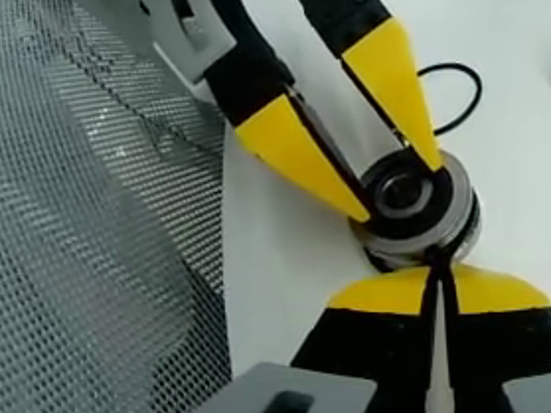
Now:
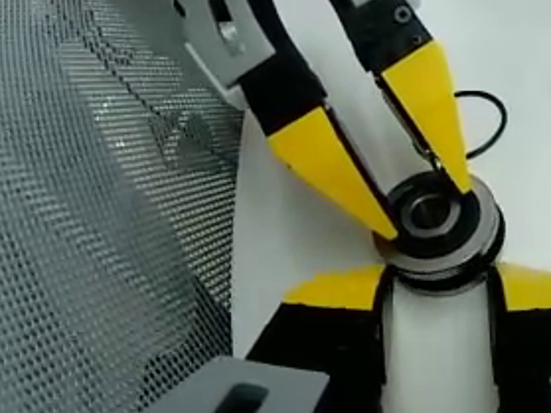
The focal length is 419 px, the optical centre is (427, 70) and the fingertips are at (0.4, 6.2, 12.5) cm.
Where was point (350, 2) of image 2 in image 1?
out of view
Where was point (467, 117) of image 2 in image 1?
[433, 92]
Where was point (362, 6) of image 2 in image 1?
out of view
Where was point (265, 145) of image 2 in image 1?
[235, 137]
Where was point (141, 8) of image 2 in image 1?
[119, 14]
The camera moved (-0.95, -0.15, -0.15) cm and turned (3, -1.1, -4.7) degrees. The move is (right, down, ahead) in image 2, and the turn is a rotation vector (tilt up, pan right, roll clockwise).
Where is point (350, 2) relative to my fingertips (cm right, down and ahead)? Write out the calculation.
Same point in image 1: out of view, so can't triangulate
Estimated depth ≈ 13.1 cm
Right of the camera = (x - centre x) × depth / focal length = (350 - 427) × 13.1 / 419 = -2.4 cm
Down from the camera = (y - centre y) × depth / focal length = (2 - 70) × 13.1 / 419 = -2.1 cm
From the fingertips = (right, down, depth) - fingertips = (-2.4, -2.1, 13.1) - (0.4, 6.2, 12.5) = (-2.8, -8.3, 0.6) cm
Between the fingers? no
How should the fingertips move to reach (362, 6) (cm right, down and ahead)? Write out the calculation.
Same point in image 1: out of view, so can't triangulate
Estimated depth ≈ 13.1 cm
Right of the camera = (x - centre x) × depth / focal length = (362 - 427) × 13.1 / 419 = -2.0 cm
Down from the camera = (y - centre y) × depth / focal length = (6 - 70) × 13.1 / 419 = -2.0 cm
From the fingertips = (right, down, depth) - fingertips = (-2.0, -2.0, 13.1) - (0.4, 6.2, 12.5) = (-2.4, -8.2, 0.6) cm
Between the fingers? no
